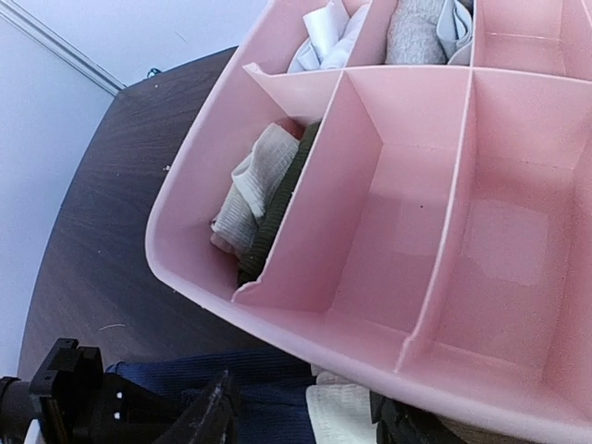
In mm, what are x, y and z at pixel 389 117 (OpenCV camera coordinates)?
(47, -54, 154)

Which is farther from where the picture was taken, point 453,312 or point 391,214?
point 391,214

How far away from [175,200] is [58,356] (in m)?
0.12

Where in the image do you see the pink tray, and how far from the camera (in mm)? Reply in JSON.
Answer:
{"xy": [388, 213], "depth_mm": 166}

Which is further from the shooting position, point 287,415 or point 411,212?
point 411,212

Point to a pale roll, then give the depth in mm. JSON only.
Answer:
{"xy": [251, 199], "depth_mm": 154}

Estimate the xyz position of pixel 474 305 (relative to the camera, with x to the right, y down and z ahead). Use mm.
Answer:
(81, 40, 126)

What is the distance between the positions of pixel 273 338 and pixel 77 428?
0.12 metres

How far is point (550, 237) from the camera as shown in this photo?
11.7 centimetres

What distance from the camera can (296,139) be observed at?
0.17 meters

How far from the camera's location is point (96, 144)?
484mm

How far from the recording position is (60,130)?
19.65 inches

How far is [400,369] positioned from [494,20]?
0.22 meters

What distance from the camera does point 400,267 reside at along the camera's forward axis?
0.499 ft

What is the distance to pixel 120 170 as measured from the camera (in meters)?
0.37

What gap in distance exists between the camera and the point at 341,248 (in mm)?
160

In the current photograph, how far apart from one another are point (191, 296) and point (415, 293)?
0.339ft

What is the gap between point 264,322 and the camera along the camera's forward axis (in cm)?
8.9
